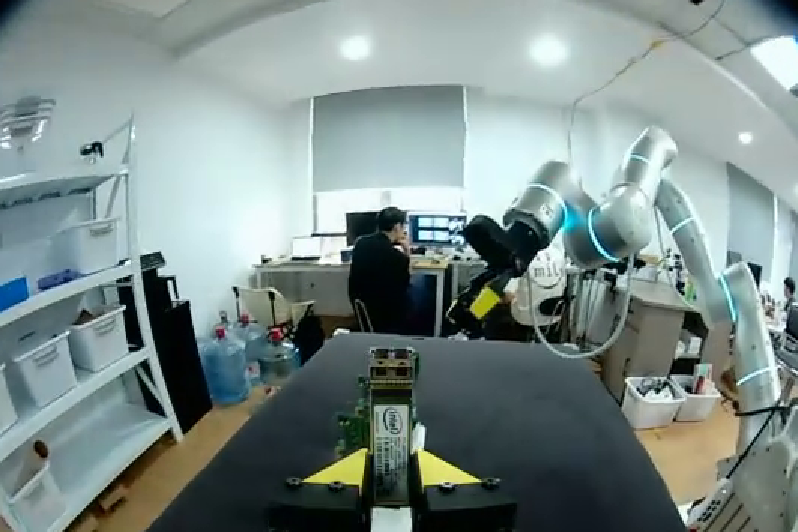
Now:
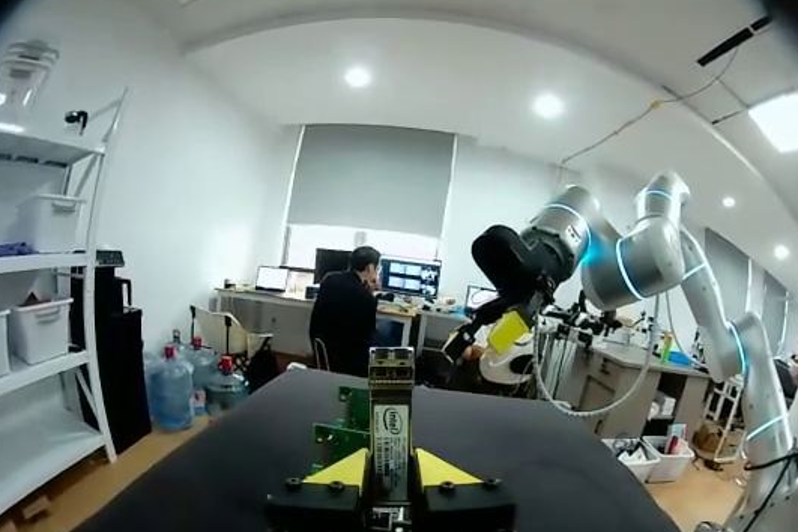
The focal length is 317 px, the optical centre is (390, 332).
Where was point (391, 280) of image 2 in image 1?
[421, 234]
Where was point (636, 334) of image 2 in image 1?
[662, 271]
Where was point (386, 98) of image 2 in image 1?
[388, 63]
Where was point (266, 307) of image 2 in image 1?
[305, 275]
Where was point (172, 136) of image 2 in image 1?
[185, 136]
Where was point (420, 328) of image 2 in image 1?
[452, 277]
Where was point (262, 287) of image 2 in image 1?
[297, 257]
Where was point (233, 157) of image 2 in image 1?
[249, 141]
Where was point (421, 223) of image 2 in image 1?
[443, 175]
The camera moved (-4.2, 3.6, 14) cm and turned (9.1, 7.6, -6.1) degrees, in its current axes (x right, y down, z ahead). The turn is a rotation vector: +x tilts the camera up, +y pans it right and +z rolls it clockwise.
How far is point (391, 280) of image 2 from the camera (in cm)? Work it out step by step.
In image 1: (421, 234)
Lens distortion: small
Corrected for the turn = (421, 234) rotated by (-9.1, -7.6, 6.1) degrees = (386, 289)
Parallax in y = 289 - 280 = 9 px, too small to triangulate
Estimated depth ≈ 289.1 cm
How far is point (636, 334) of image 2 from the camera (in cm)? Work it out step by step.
In image 1: (662, 271)
Lens distortion: too large to triangulate
Estimated depth ≈ 231.6 cm
